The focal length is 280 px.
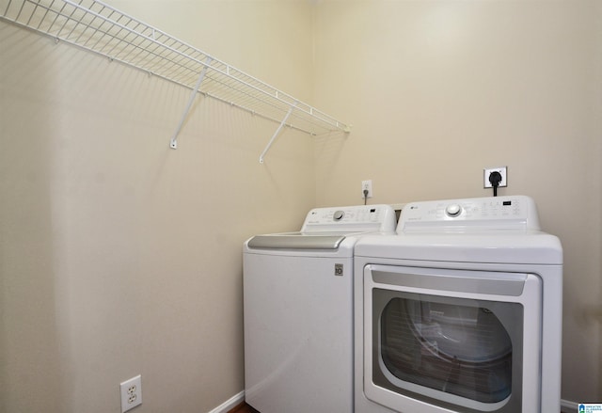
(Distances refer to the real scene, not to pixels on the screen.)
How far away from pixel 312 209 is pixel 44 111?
142cm

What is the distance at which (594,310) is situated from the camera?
1241 millimetres

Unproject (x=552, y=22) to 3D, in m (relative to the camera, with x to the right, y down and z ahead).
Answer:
(1.21, -0.89, 1.33)

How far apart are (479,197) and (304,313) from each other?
3.73 feet

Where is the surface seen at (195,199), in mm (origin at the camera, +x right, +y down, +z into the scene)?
(-495, -31, 1290)

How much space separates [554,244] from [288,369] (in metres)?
1.07

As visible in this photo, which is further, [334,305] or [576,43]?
[576,43]

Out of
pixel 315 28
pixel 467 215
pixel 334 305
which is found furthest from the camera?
pixel 315 28

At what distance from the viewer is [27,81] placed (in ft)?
2.77

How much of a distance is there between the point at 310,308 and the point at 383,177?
3.45 ft

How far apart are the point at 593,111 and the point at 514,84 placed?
13.4 inches

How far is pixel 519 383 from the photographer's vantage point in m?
0.77

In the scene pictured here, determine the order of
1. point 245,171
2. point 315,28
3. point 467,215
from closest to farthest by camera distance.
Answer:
1. point 467,215
2. point 245,171
3. point 315,28

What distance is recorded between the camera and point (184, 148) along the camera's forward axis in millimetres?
1259

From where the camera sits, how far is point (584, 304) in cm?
126

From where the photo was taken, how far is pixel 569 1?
1.29 meters

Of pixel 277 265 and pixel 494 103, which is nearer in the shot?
pixel 277 265

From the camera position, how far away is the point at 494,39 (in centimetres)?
146

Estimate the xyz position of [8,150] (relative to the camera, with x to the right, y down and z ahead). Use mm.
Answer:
(-855, -162, 808)

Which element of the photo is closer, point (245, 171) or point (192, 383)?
point (192, 383)

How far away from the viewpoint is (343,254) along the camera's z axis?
106 cm

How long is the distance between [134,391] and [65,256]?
1.91ft

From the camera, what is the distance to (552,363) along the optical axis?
28.8 inches
